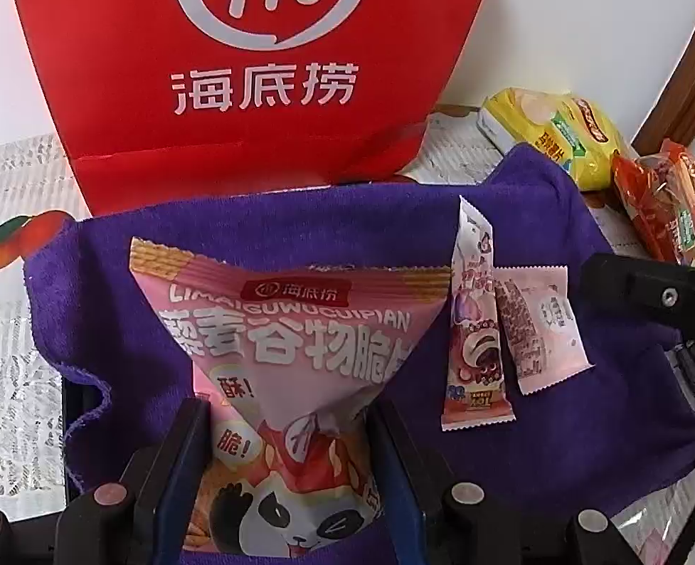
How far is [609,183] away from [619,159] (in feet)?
0.097

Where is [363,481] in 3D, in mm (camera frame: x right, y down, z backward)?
(5, 47, -97)

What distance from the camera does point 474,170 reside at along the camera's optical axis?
346 mm

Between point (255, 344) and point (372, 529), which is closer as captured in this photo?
point (255, 344)

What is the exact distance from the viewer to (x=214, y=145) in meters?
0.229

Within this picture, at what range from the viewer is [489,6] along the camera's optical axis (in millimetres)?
318

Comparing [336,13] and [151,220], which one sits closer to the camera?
[336,13]

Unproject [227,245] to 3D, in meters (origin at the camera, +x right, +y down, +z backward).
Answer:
(-0.063, -0.020, -0.224)

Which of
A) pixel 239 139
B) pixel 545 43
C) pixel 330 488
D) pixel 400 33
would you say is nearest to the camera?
pixel 330 488

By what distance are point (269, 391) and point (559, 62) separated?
1.551 feet

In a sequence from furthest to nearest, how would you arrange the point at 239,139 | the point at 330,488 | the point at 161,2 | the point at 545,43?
1. the point at 545,43
2. the point at 239,139
3. the point at 161,2
4. the point at 330,488

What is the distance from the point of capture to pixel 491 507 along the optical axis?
0.073m

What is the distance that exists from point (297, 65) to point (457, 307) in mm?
146

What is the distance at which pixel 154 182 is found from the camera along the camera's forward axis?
0.239 meters

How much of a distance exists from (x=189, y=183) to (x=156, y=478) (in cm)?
21.0

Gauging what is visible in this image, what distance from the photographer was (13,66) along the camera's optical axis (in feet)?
0.735

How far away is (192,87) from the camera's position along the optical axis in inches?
7.46

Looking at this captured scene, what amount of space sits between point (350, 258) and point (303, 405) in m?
0.164

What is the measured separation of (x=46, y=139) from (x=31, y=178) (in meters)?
0.045

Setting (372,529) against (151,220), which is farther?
(151,220)

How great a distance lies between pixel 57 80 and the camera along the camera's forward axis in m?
0.157

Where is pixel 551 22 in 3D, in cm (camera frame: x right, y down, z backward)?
(21.2, -25.6, -34.5)

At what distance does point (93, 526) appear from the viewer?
2.27 inches
